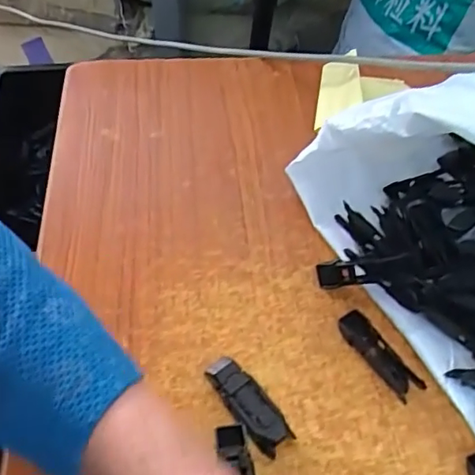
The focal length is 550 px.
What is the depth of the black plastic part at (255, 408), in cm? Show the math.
Opposite edges: (215, 361), (281, 443)
True span ~ 6.5 cm
Span in the image = sqrt((281 - 215)**2 + (443 - 361)**2) = 105 px
Depth = focal length * true span / span in the image = 550 * 6.5 / 105 = 34.0 cm
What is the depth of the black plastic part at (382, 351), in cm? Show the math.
Opposite edges: (351, 310), (422, 389)
True span ~ 7.1 cm
Span in the image = sqrt((422 - 351)**2 + (389 - 310)**2) = 106 px
Depth = focal length * true span / span in the image = 550 * 7.1 / 106 = 36.8 cm
